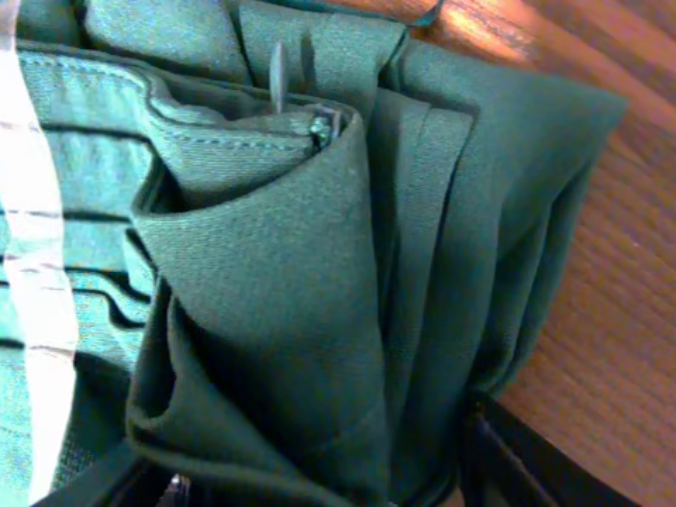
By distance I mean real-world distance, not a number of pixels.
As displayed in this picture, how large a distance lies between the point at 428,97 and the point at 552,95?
0.024 meters

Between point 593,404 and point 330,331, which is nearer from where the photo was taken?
point 330,331

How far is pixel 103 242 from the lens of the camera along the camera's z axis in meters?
0.091

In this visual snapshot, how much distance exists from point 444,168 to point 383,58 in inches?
0.90

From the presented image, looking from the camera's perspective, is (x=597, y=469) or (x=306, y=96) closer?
(x=306, y=96)

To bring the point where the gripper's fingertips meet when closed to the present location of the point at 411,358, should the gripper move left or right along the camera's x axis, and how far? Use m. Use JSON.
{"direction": "right", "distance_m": 0.018}

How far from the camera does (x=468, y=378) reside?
0.095 metres

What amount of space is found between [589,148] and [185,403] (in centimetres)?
8.7

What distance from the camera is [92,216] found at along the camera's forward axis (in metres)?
0.088

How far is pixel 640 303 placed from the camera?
97mm

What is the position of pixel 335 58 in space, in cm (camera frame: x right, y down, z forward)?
(0.0, -3.5, 8.3)

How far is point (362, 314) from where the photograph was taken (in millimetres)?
76

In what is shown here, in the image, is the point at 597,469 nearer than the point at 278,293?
No

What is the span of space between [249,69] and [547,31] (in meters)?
0.063

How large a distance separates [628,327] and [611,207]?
0.084 ft

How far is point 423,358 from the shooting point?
90mm

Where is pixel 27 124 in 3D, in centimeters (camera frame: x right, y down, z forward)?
(-5.7, -2.4, 8.1)

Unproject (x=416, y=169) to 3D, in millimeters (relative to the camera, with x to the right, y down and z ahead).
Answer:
(14, -15, 81)

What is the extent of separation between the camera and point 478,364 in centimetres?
9.7

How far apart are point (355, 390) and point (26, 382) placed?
76mm

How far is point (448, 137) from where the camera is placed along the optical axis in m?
0.081

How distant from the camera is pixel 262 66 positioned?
83 mm

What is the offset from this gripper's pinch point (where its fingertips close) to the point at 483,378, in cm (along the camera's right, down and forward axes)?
(3.4, -0.8, 0.1)

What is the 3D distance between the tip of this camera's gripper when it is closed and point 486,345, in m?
0.038
